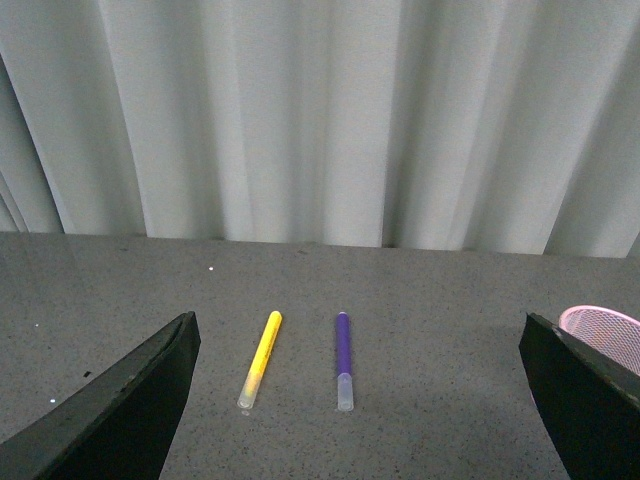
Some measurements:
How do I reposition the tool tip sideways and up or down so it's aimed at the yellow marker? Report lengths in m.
0.073 meters to the left; 0.254 meters down

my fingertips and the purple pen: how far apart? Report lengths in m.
0.353 meters

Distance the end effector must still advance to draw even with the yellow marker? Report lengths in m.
0.239 meters

